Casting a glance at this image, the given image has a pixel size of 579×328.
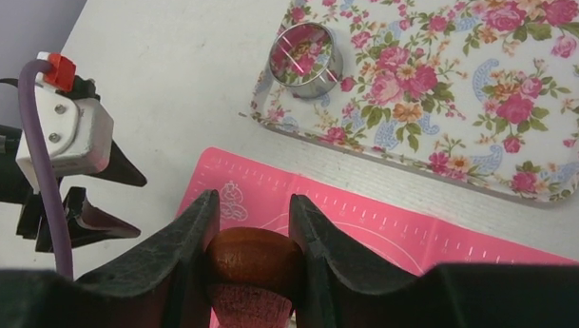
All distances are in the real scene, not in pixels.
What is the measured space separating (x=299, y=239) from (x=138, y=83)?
0.500 metres

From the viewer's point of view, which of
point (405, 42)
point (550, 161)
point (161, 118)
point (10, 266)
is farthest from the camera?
point (10, 266)

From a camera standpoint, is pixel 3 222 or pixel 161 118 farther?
pixel 3 222

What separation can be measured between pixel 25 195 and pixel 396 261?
0.967 ft

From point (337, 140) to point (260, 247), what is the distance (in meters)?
0.301

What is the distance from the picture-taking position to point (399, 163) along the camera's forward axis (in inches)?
14.50

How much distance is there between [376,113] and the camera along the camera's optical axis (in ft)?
1.285

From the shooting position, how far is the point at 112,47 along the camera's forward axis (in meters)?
0.589

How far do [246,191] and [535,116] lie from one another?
0.266 metres

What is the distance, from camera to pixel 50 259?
527 millimetres

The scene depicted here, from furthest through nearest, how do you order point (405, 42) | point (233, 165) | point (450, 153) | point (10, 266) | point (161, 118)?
1. point (10, 266)
2. point (161, 118)
3. point (233, 165)
4. point (405, 42)
5. point (450, 153)

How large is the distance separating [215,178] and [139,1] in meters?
0.326

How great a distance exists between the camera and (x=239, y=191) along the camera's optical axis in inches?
17.09

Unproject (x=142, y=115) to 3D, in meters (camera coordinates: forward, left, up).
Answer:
(0.525, 0.192, 0.063)

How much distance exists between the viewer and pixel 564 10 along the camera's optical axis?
349 mm

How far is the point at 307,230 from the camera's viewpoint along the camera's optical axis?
0.345ft

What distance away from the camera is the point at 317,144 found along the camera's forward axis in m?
0.412

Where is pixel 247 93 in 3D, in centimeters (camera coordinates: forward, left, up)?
(46.4, 4.8, 8.0)

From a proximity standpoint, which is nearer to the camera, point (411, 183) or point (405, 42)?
point (411, 183)

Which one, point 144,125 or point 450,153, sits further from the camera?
point 144,125

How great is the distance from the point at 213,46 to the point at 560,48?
1.173ft

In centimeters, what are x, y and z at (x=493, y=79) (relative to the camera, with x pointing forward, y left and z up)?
(35.8, -17.2, 7.2)

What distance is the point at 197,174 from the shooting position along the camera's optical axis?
46.3 cm
